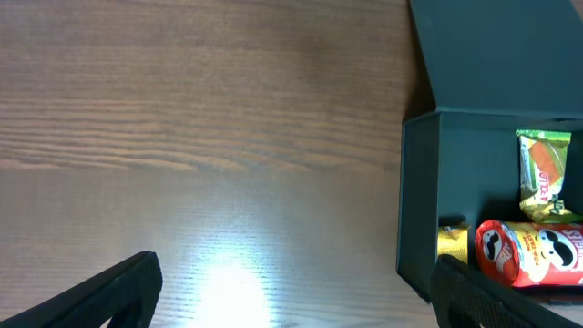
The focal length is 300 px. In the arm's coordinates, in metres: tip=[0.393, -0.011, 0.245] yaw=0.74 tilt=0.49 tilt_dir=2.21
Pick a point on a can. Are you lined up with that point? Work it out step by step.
Can: pixel (534, 253)
Where the gripper would land: (281, 200)
Error right in the picture: about 0.247 m
Error up in the picture: about -0.045 m
Picture right, in the arm's axes = (cos(yaw), sin(yaw)) = (cos(0.74), sin(0.74)) = (0.738, 0.674)
Picture up, in the arm's axes = (-sin(yaw), cos(yaw)) = (-0.674, 0.738)
Move = error right * picture right + error up * picture up = 0.247 * (0.738, 0.674) + (-0.045) * (-0.674, 0.738) = (0.213, 0.133) m
Goal = tip + move = (0.393, -0.011) + (0.213, 0.133) = (0.606, 0.122) m
Distance to move = sqrt(0.213^2 + 0.133^2) = 0.251 m
Lined up (within 0.02 m)? 0.251 >= 0.02, so no
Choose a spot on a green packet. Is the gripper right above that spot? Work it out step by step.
Green packet: pixel (544, 173)
Where the gripper would land: (281, 200)
Error right in the picture: about 0.296 m
Error up in the picture: about 0.033 m
Picture right, in the arm's axes = (cos(yaw), sin(yaw)) = (cos(0.74), sin(0.74)) = (0.738, 0.674)
Picture up, in the arm's axes = (-sin(yaw), cos(yaw)) = (-0.674, 0.738)
Move = error right * picture right + error up * picture up = 0.296 * (0.738, 0.674) + 0.033 * (-0.674, 0.738) = (0.196, 0.224) m
Goal = tip + move = (0.393, -0.011) + (0.196, 0.224) = (0.589, 0.213) m
Distance to move = sqrt(0.196^2 + 0.224^2) = 0.298 m
Lined up (within 0.02 m)? 0.298 >= 0.02, so no
